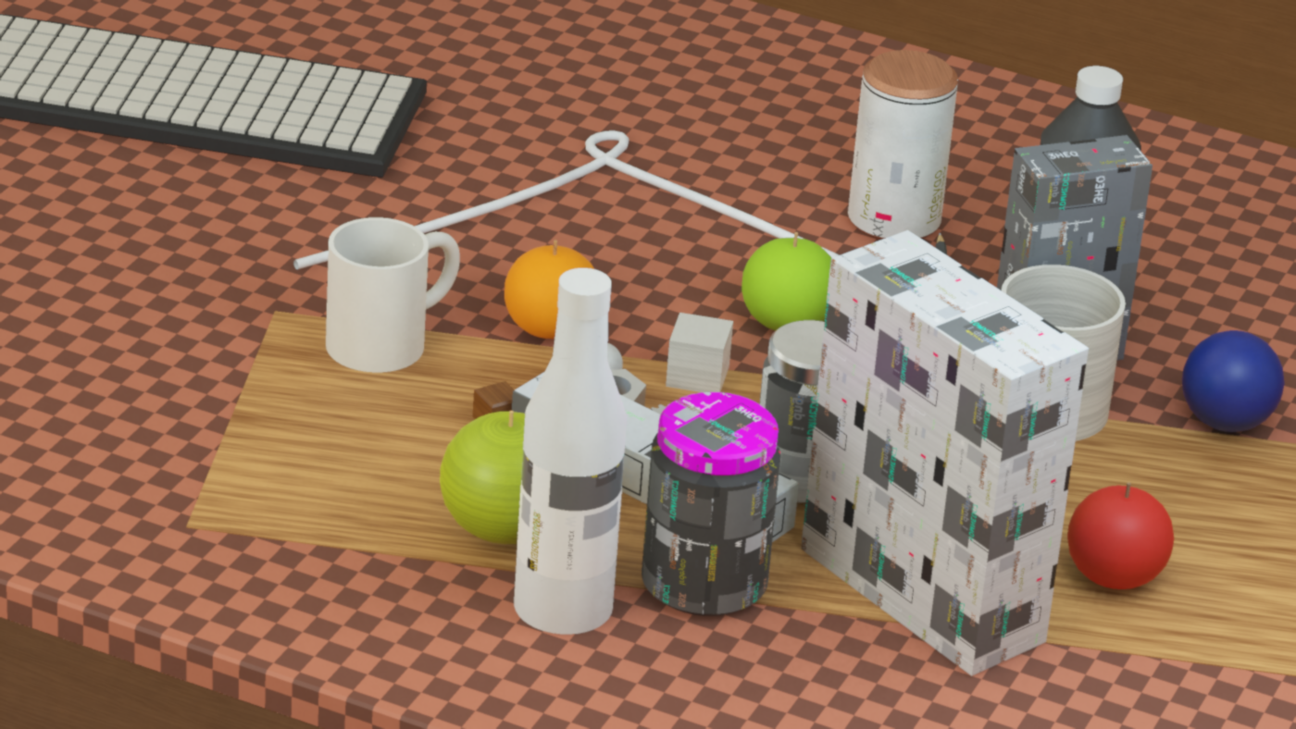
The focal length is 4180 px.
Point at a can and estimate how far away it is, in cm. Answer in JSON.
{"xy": [903, 144], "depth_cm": 288.5}
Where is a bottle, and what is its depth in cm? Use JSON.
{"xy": [572, 470], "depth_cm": 245.1}
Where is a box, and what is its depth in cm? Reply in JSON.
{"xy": [941, 450], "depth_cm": 246.2}
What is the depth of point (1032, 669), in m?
2.517
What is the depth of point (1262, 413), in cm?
272.3
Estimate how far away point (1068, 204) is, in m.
2.732
